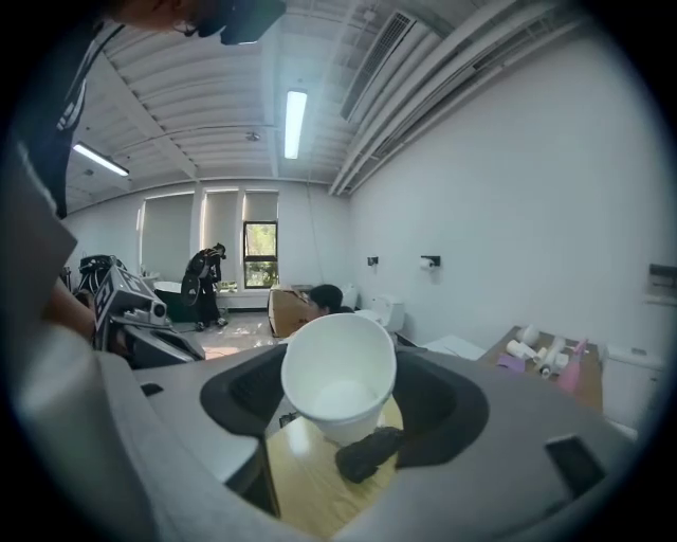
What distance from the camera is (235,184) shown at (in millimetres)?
2405

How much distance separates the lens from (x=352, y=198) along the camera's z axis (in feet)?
9.185

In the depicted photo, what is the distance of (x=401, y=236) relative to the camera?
167.7cm

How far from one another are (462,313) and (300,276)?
2.443 metres

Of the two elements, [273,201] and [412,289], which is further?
[273,201]

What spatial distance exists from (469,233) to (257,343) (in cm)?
226.2

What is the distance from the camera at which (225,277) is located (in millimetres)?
2540

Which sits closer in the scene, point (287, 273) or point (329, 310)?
point (329, 310)

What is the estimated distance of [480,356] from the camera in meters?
0.661

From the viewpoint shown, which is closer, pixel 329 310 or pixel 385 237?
pixel 329 310

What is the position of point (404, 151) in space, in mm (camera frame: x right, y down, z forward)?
(695, -1321, 1472)

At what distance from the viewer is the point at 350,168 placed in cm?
207.8

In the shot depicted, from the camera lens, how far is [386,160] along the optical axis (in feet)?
5.877

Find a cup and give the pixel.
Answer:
(340, 374)

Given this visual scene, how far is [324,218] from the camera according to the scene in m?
2.881

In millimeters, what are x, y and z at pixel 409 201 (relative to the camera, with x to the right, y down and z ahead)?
(700, -716, 1505)

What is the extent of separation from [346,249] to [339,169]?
1.442 meters

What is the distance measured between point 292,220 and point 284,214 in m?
0.193
